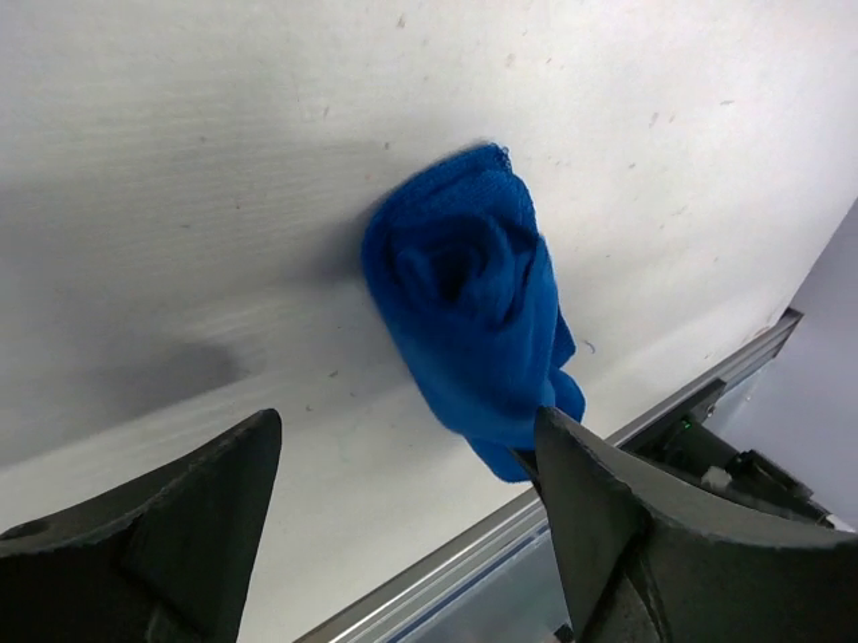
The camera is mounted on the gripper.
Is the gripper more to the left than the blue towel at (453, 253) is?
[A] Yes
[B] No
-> [A] Yes
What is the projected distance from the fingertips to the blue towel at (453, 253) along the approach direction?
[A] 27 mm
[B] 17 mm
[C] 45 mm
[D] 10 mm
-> [C] 45 mm
